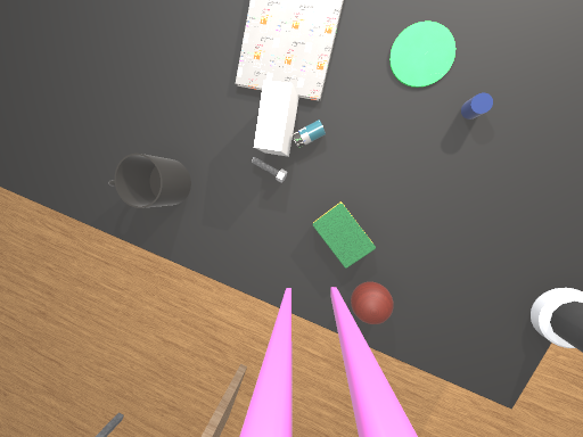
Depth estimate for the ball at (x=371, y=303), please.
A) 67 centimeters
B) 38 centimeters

B

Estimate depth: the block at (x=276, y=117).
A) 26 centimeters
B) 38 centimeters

B

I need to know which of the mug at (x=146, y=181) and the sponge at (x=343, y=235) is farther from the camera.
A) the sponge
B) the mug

B

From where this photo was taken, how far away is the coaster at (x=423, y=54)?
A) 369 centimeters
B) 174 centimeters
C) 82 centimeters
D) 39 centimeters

D

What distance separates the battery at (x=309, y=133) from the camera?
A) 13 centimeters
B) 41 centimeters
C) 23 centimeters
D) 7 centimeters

B

